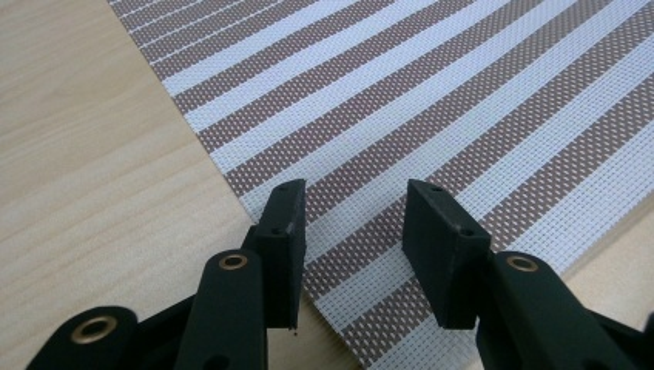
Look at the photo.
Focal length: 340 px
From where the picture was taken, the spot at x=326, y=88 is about 14.3 cm away.
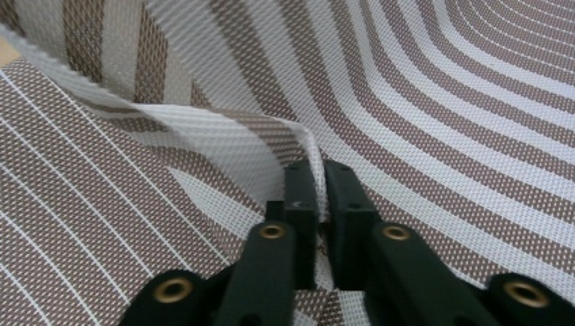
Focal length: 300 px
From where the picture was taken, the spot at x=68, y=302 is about 12.1 cm away.
